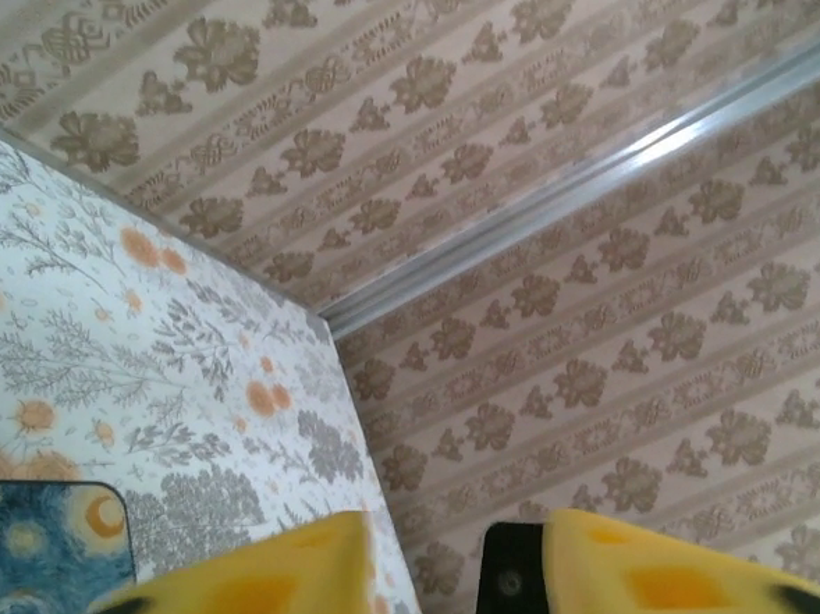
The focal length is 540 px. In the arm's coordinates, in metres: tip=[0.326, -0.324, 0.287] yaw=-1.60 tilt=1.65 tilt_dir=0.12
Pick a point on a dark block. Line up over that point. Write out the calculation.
Dark block: pixel (508, 602)
Going straight down, the gripper lands: left of the image
Offset right in the image ≈ 0.077 m
Offset up in the image ≈ 0.068 m
Image right, in the arm's axes = (cos(yaw), sin(yaw)) = (cos(-1.60), sin(-1.60)) = (-0.029, -1.000)
Image up, in the arm's axes = (-sin(yaw), cos(yaw)) = (1.000, -0.029)
Move = offset right × image right + offset up × image up = 0.077 × (-0.029, -1.000) + 0.068 × (1.000, -0.029) = (0.066, -0.079) m
Goal = tip + move = (0.326, -0.324) + (0.066, -0.079) = (0.392, -0.403) m
Length of the move = √(0.066² + (-0.079)²) = 0.103 m
Already lined up (within 0.02 m)? 0.103 ≥ 0.02, so no
